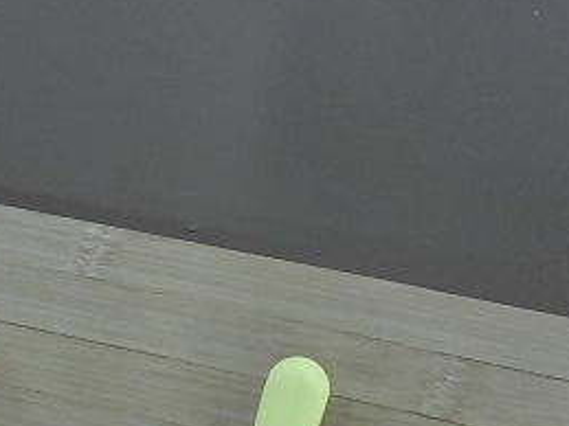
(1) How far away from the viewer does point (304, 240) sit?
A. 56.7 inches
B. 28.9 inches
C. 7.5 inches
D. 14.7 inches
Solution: D.
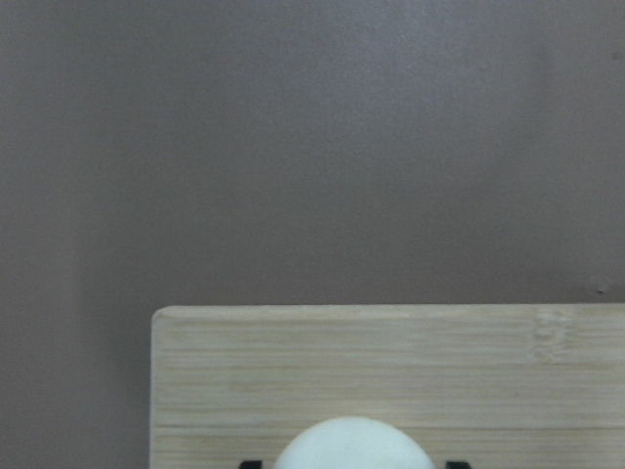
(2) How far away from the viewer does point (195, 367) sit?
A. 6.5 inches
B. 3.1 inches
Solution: A.
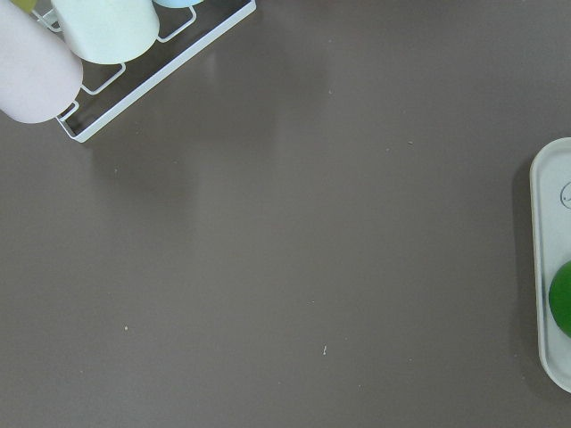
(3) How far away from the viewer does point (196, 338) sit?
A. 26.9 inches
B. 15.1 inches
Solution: B.
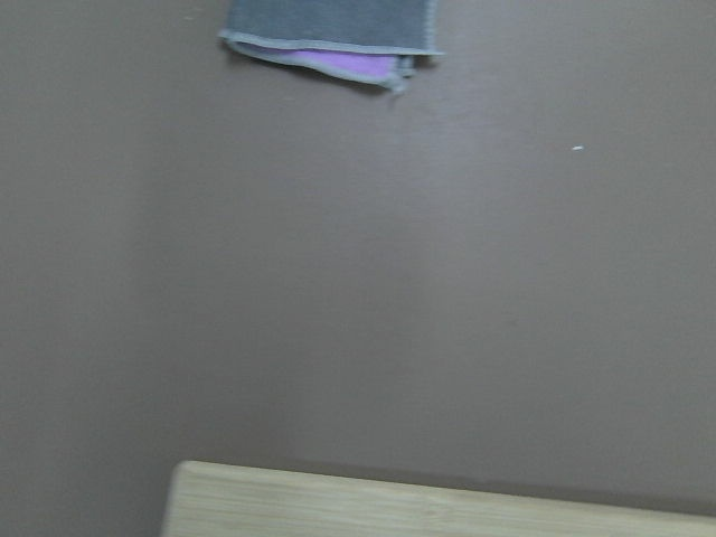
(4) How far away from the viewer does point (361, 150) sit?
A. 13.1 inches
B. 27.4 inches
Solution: A.
